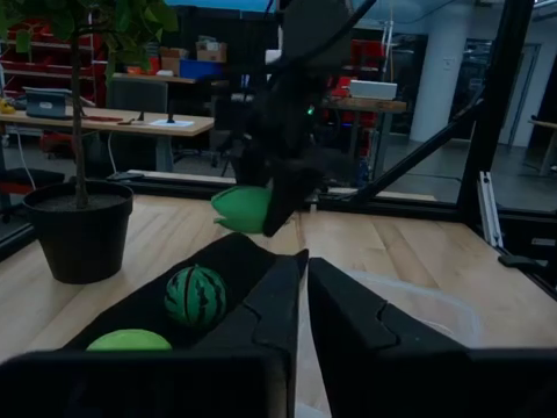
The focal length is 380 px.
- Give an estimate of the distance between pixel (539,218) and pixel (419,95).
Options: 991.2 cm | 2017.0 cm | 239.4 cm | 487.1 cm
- 487.1 cm
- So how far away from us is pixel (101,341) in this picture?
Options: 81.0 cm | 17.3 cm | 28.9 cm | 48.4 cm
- 28.9 cm
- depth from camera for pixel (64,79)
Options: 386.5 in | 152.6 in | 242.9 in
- 152.6 in
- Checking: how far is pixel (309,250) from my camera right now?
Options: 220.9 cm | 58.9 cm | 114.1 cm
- 58.9 cm
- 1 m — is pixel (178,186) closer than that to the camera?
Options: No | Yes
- Yes
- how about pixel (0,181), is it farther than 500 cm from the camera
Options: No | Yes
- No
